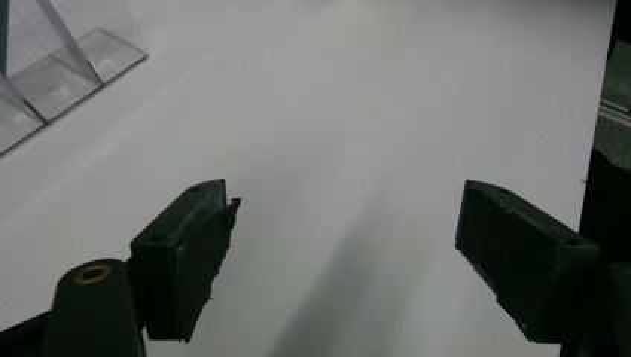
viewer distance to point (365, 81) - 239 millimeters
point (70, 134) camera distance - 201 millimeters
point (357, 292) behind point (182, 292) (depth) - 91 millimeters
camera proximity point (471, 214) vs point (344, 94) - Point (471, 214)
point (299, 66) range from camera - 244 millimeters
